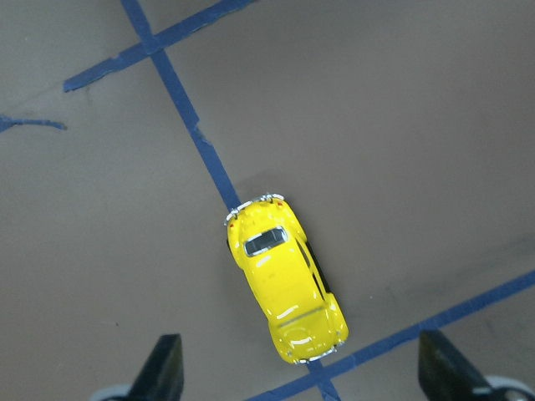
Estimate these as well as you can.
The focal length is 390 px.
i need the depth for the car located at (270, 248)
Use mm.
The camera is 229 mm from the car located at (270, 248).

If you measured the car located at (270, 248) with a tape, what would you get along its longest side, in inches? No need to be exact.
About 4 in, I think.

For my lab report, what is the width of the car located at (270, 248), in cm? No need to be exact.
It measures about 4 cm.

